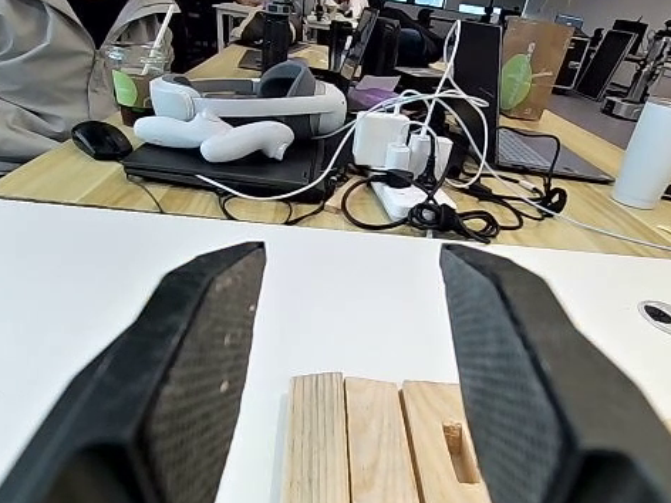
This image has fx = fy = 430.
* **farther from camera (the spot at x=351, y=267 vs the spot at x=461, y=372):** the spot at x=351, y=267
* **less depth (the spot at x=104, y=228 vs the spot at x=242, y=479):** the spot at x=242, y=479
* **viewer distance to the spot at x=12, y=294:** 14.0 inches
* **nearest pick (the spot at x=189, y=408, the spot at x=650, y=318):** the spot at x=189, y=408
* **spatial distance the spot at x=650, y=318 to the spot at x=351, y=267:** 12.1 inches
